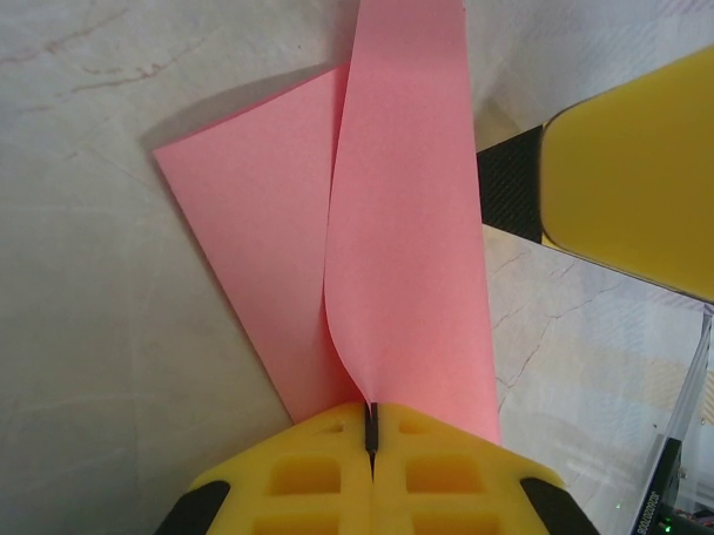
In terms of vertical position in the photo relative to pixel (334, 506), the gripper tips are further up.
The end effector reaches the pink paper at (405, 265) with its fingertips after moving 7 millimeters right, 27 millimeters up and 19 millimeters forward.
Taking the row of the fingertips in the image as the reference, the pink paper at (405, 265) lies above it.
